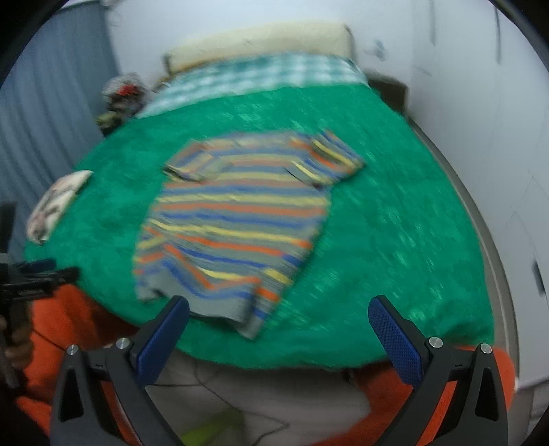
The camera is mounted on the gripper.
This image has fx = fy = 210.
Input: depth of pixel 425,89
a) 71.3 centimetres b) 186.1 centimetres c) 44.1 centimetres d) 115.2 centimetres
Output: d
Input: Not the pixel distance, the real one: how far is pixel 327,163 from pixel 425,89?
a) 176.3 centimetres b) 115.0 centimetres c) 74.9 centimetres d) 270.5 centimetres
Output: a
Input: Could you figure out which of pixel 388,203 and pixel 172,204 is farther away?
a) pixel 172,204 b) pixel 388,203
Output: a
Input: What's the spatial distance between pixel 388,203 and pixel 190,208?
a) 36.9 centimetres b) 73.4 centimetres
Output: a
